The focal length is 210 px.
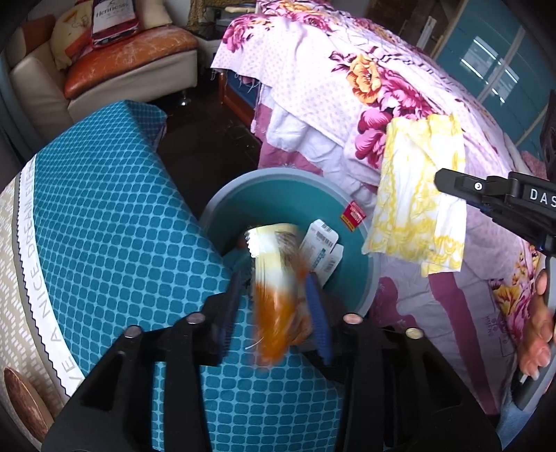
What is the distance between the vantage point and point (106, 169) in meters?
0.19

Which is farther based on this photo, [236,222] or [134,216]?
[236,222]

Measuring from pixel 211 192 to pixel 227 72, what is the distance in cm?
45.7

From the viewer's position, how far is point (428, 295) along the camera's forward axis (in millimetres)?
327

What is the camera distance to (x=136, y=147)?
0.20 meters

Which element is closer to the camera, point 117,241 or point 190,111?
point 117,241

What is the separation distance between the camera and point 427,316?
1.177 ft

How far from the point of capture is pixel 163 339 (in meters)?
0.07

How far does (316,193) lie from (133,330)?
29.1 cm

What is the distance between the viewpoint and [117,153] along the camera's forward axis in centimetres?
19.9

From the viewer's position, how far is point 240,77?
0.49 m

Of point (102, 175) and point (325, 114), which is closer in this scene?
point (102, 175)

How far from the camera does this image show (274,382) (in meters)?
0.14

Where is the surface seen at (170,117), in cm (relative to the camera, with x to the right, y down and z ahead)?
(-53.9, -57.7, 93.7)

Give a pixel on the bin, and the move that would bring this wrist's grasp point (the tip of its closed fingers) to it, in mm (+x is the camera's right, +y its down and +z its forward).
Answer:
(347, 278), offset (116, 45, 177)

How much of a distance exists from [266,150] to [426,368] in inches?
19.48

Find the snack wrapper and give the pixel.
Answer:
(278, 296)

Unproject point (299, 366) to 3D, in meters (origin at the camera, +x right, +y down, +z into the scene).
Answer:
(0.022, 0.112, 0.144)

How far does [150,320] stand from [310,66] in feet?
1.47
